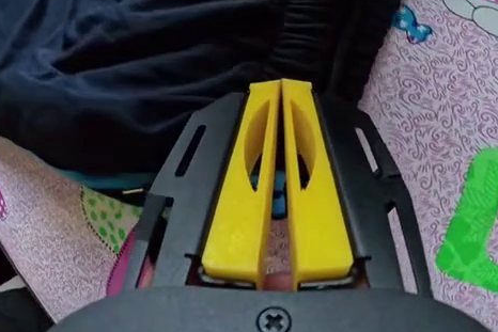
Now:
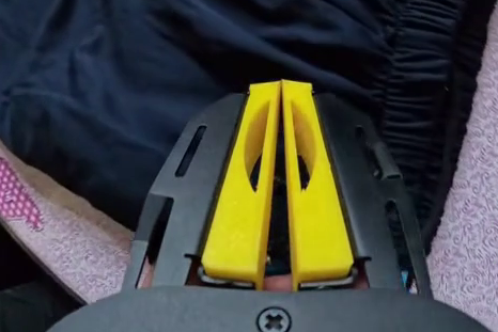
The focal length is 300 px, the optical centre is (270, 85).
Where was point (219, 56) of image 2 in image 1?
[134, 65]
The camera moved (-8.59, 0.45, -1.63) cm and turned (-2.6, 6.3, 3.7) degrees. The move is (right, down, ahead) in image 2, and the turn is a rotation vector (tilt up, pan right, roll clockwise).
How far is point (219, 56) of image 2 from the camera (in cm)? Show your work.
In image 1: (134, 65)
Lens distortion: too large to triangulate
Depth ≈ 20.9 cm
